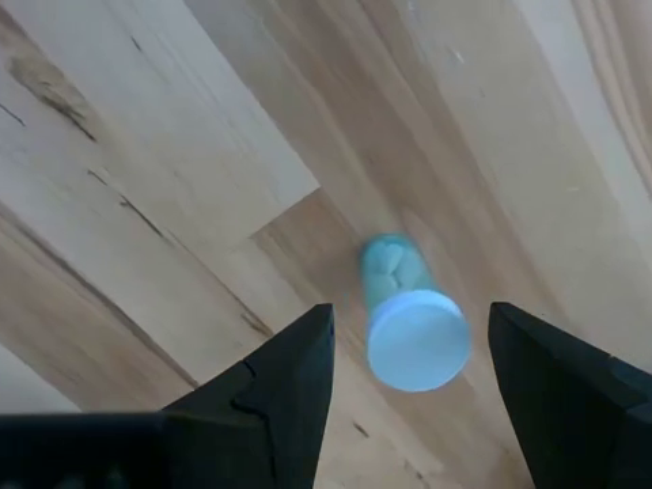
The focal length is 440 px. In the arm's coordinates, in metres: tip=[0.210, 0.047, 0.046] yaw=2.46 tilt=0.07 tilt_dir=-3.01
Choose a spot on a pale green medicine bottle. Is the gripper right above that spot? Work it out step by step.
Pale green medicine bottle: pixel (406, 315)
Where the gripper would land: (418, 319)
Gap right in the picture ~ -0.005 m
Gap up in the picture ~ 0.011 m
Picture right, in the arm's axes = (cos(yaw), sin(yaw)) = (cos(2.46), sin(2.46)) = (-0.777, 0.630)
Picture up, in the arm's axes = (-sin(yaw), cos(yaw)) = (-0.630, -0.777)
Move = gap right * picture right + gap up * picture up = -0.005 * (-0.777, 0.630) + 0.011 * (-0.630, -0.777) = (-0.003, -0.012) m
Target = tip + move = (0.210, 0.047) + (-0.003, -0.012) = (0.207, 0.035) m
Distance to move = sqrt((-0.003)**2 + (-0.012)**2) = 0.012 m
Lined up (within 0.02 m)? 0.012 < 0.02, so yes
